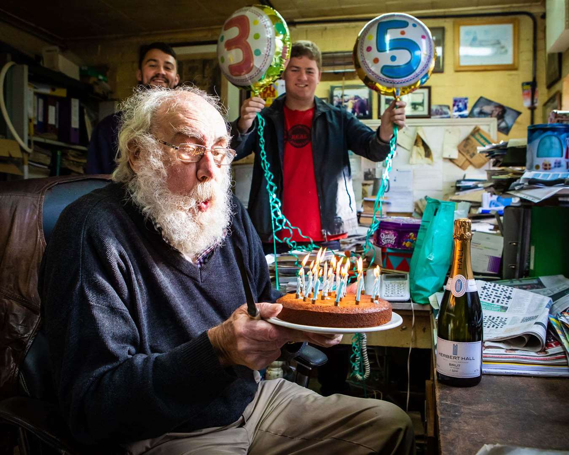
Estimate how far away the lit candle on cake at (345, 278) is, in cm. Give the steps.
Edges: (347, 258), (341, 297)
Physical size ~ 9.0 cm
Apparent size = sqrt((347 - 341)**2 + (297 - 258)**2) = 39 px
Focal length ~ 470 px
Depth = focal length * physical size / apparent size = 470 * 9.0 / 39 = 108.5 cm
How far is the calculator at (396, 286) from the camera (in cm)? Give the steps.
Edges: (380, 287), (409, 287)
Physical size ~ 11.6 cm
Apparent size = 409 - 380 = 29 px
Depth = focal length * physical size / apparent size = 470 * 11.6 / 29 = 188.0 cm
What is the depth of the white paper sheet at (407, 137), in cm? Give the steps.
Edges: (408, 126), (408, 150)
Physical size ~ 21.3 cm
Apparent size = 150 - 126 = 24 px
Depth = focal length * physical size / apparent size = 470 * 21.3 / 24 = 417.1 cm
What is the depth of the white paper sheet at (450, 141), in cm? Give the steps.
Edges: (452, 127), (450, 159)
Physical size ~ 28.9 cm
Apparent size = sqrt((452 - 450)**2 + (159 - 127)**2) = 32 px
Depth = focal length * physical size / apparent size = 470 * 28.9 / 32 = 424.5 cm
